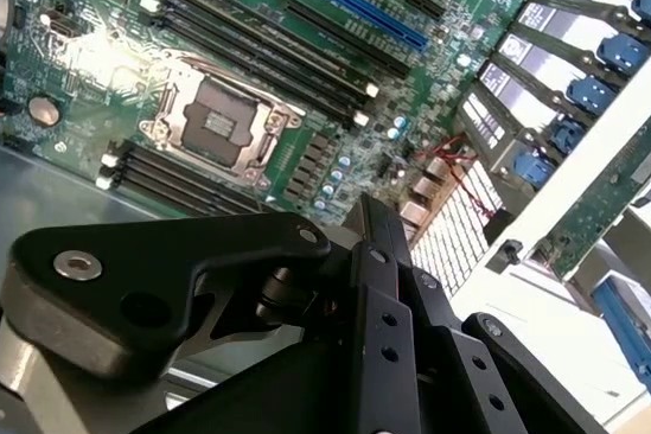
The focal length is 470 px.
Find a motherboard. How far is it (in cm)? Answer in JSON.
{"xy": [298, 83], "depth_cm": 32.1}
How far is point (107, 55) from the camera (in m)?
0.312
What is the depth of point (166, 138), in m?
0.340
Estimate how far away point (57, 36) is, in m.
0.307
